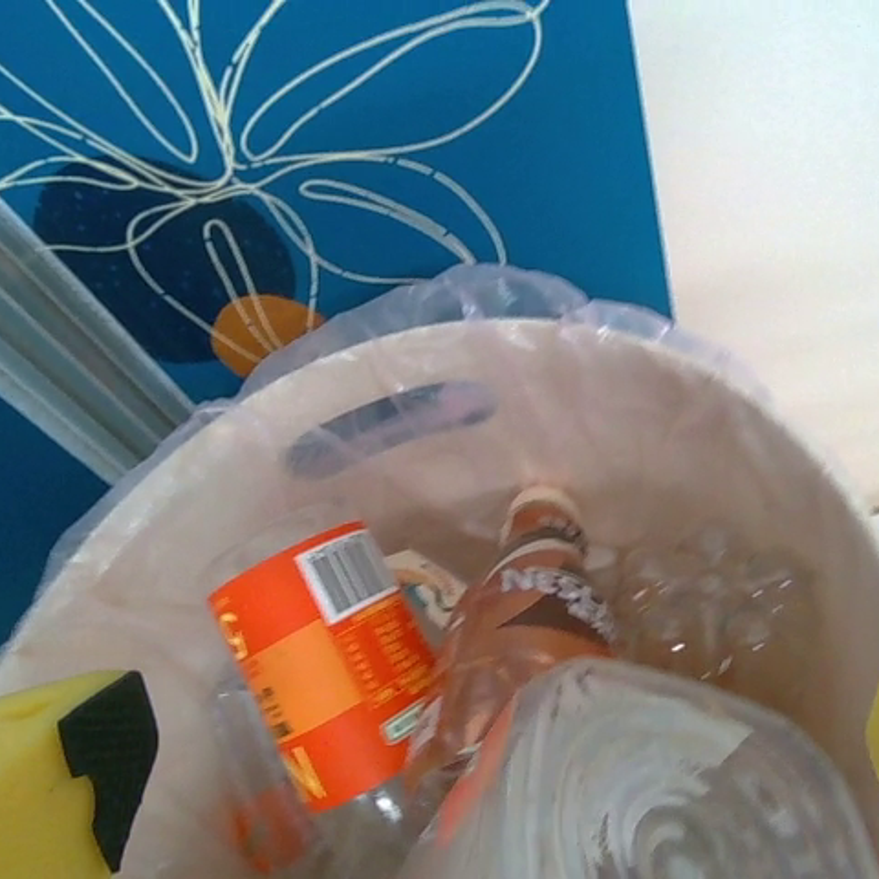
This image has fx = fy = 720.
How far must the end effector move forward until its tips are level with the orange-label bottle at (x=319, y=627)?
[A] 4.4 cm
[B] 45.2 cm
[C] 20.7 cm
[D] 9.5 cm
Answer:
D
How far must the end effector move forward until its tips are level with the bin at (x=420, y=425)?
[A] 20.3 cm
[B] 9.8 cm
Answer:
A
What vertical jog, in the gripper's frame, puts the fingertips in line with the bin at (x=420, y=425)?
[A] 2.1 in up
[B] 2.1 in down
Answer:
B
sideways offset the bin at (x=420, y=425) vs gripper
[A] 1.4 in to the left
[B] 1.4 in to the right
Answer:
A
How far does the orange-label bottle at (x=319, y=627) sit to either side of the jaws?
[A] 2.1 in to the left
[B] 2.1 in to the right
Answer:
A
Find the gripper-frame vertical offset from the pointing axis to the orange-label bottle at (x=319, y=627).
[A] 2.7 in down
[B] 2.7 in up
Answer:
A
